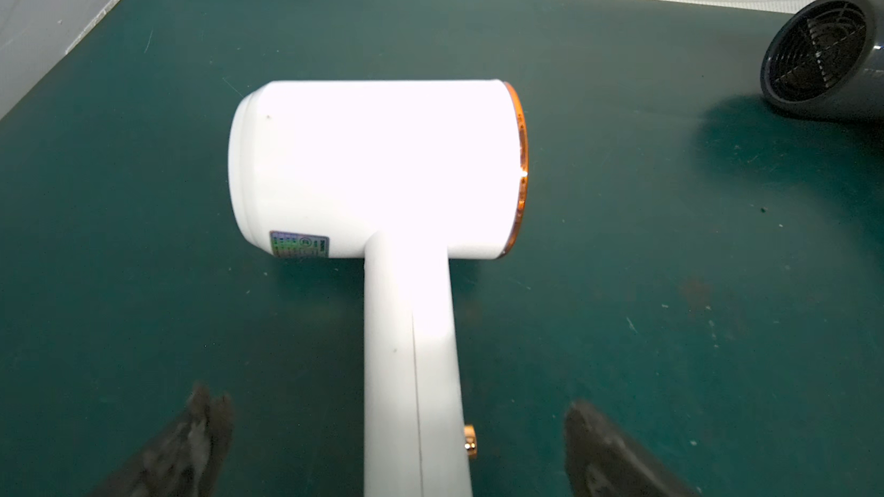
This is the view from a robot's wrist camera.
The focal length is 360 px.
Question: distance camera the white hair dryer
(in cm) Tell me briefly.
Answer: Roughly 12.8 centimeters from the viewpoint.

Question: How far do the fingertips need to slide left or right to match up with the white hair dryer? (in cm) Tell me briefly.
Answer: 0.4 centimeters to the left, approximately.

